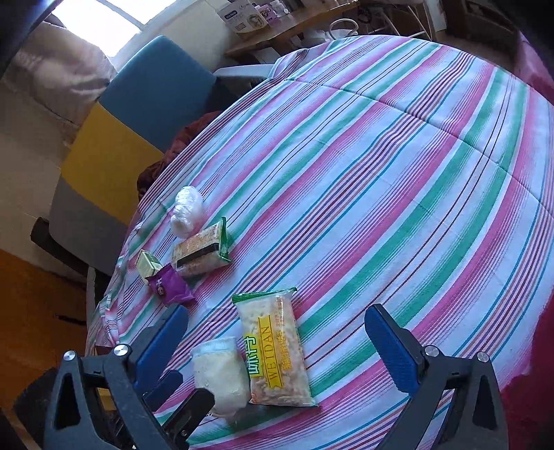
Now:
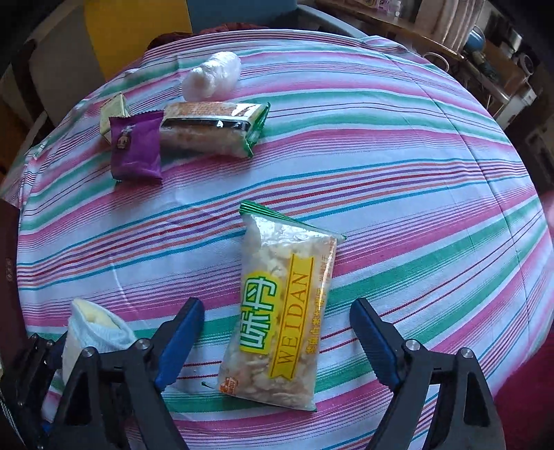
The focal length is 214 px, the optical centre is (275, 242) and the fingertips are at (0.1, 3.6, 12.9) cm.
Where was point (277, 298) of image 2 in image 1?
[257, 345]
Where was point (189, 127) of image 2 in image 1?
[191, 262]
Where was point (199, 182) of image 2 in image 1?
[214, 291]
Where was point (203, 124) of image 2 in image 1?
[196, 256]
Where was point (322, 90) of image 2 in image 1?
[254, 170]
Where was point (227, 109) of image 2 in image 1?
[203, 238]
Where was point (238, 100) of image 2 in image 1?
[207, 223]
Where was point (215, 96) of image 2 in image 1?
[195, 225]
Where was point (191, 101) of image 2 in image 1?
[184, 239]
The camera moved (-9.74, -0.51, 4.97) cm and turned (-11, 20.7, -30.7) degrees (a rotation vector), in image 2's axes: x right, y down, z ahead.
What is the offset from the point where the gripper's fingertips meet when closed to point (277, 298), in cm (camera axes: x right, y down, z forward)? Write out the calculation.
In image 1: (257, 345)
Lens distortion: small
Corrected for the turn = (257, 345) rotated by (11, -20.7, 30.7) degrees = (135, 264)
Parallax in x = 135 - 277 = -142 px
Pixels from centre = 135 - 275 = -140 px
Depth = (focal length · move right - pixels from centre · move ahead) / parallax = (214 · (-9.74) - (-140) · 4.97) / (-142) = (-2084.36 - (-695.8)) / (-142) = -1388.56 / (-142) = 9.8 cm
Right of the camera = (x - centre x) · depth / focal length = (277 - 275) · 9.8 / 214 = 0.1 cm
Down from the camera = (y - centre y) · depth / focal length = (298 - 242) · 9.8 / 214 = 2.6 cm
Offset = (right, down, depth) - fingertips = (0.1, 2.6, 9.8) - (0.1, 3.6, 12.9) = (0.0, -1.0, -3.1) cm
Would the fingertips close on that exact spot? no
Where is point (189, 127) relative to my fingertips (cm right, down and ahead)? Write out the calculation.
In image 1: (191, 262)
Lens distortion: noticeable, but triangulation still works here
Corrected for the turn = (191, 262) rotated by (11, -20.7, 30.7) degrees = (96, 139)
Parallax in x = 96 - 189 = -93 px
Pixels from centre = 96 - 275 = -179 px
Depth = (focal length · move right - pixels from centre · move ahead) / parallax = (214 · (-9.74) - (-179) · 4.97) / (-93) = (-2084.36 - (-889.63)) / (-93) = -1194.73 / (-93) = 12.8 cm
Right of the camera ≈ -6.2 cm
Down from the camera ≈ -8.2 cm
Offset = (right, down, depth) - fingertips = (-6.2, -8.2, 12.8) - (0.1, 3.6, 12.9) = (-6.3, -11.8, -0.1) cm
Would the fingertips close on that exact spot? no
